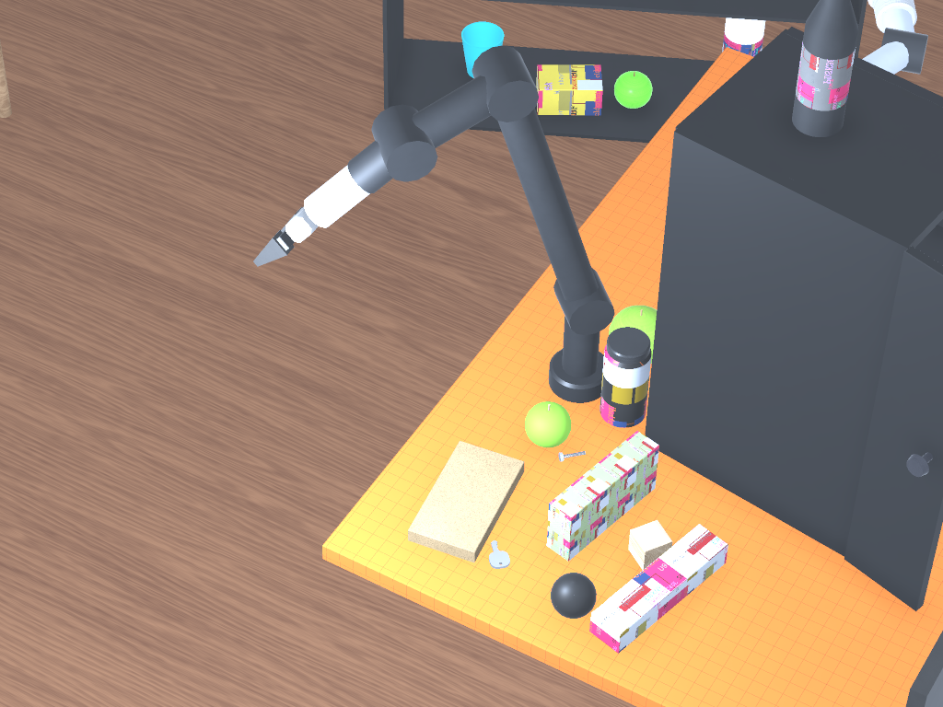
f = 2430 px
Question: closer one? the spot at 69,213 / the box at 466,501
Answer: The box at 466,501

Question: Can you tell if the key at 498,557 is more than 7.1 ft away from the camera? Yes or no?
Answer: Yes

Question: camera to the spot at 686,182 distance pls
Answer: 9.4 ft

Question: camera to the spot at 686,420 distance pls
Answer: 10.2 ft

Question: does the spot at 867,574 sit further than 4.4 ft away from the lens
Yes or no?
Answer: Yes

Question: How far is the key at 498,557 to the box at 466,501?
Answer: 0.3 ft

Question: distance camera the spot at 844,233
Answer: 9.0 ft

